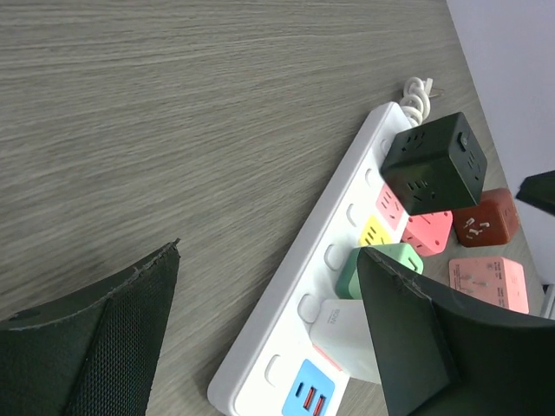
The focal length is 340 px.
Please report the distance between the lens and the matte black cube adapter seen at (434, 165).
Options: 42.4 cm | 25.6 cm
25.6 cm
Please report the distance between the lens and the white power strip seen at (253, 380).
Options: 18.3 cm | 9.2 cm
18.3 cm
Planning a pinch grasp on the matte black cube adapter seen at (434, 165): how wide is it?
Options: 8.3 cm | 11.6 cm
8.3 cm
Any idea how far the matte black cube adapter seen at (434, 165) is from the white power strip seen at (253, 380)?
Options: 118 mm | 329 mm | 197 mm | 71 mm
197 mm
